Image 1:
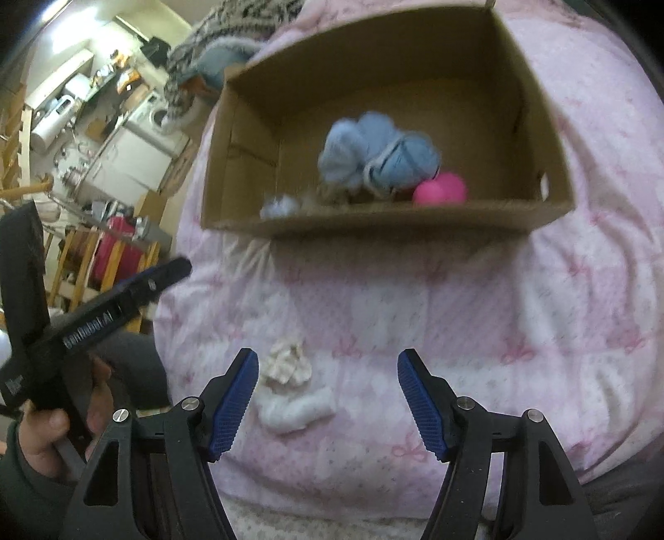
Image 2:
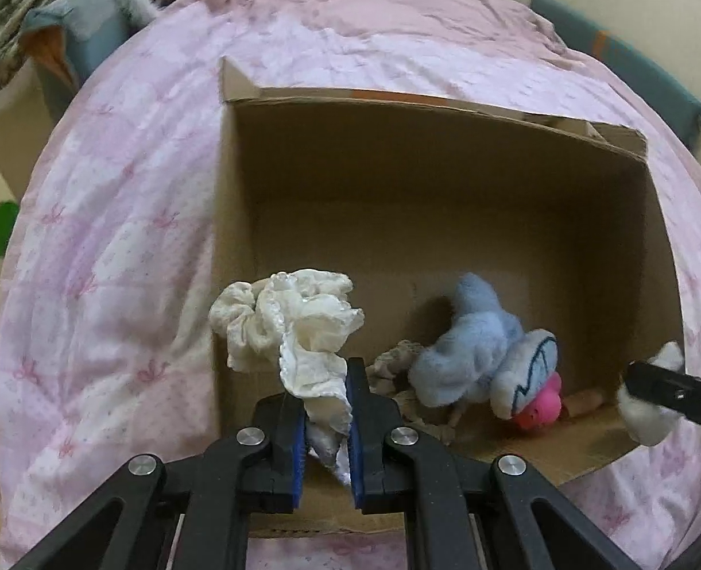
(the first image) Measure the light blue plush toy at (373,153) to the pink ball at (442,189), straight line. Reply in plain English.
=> They're about 6.3 cm apart.
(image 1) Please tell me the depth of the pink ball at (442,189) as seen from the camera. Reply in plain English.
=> Roughly 17.4 cm.
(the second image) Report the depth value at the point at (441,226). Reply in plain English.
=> Roughly 25.6 cm from the viewpoint.
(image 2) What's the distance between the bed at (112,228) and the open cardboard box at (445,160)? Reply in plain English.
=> roughly 26.6 cm
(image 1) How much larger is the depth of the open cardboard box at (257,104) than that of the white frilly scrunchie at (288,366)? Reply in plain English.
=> Around 5.0 cm, I think.
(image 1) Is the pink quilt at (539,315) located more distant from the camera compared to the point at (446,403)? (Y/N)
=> Y
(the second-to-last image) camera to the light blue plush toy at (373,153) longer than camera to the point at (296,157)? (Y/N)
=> N
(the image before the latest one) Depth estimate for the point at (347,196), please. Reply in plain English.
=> About 24.4 cm.
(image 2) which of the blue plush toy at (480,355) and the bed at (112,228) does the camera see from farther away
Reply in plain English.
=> It's the bed.
